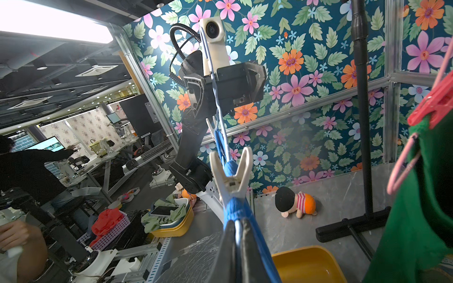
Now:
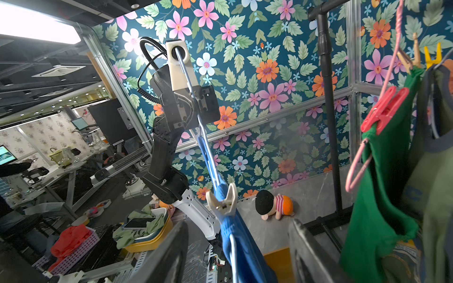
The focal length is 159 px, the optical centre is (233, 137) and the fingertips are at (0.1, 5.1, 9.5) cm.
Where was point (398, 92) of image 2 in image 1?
out of view
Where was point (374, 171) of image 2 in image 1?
[421, 171]
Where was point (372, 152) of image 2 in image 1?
[421, 149]
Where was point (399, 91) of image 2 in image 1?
out of view
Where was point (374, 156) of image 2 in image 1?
[423, 154]
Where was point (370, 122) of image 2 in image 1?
[421, 113]
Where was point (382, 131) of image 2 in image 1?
[436, 124]
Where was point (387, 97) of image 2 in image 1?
[447, 83]
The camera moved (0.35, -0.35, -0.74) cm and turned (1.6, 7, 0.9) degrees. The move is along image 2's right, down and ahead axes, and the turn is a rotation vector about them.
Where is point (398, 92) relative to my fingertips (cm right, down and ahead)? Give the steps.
In image 1: out of view, so can't triangulate
Depth by eye ≈ 16.7 cm
Right of the camera ≈ 17.4 cm
Down from the camera ≈ -4.5 cm
From the fingertips = (right, down, depth) - fingertips = (17.4, -4.5, 16.7) - (0.1, 5.1, 9.5) = (17.3, -9.6, 7.2) cm
Between the fingers? no
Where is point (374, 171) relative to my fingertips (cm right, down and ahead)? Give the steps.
In image 1: (421, 171)
Lens distortion: small
With the camera's turn undone = (421, 171) rotated by (-1.6, -7, -0.9) degrees = (381, 169)
Parallax in x = 381 - 374 = 7 px, too small to triangulate
Depth by eye ≈ 23.3 cm
Right of the camera ≈ 20.6 cm
Down from the camera ≈ 4.6 cm
From the fingertips = (right, down, depth) - fingertips = (20.6, 4.6, 23.3) - (0.1, 5.1, 9.5) = (20.5, -0.5, 13.8) cm
Between the fingers? no
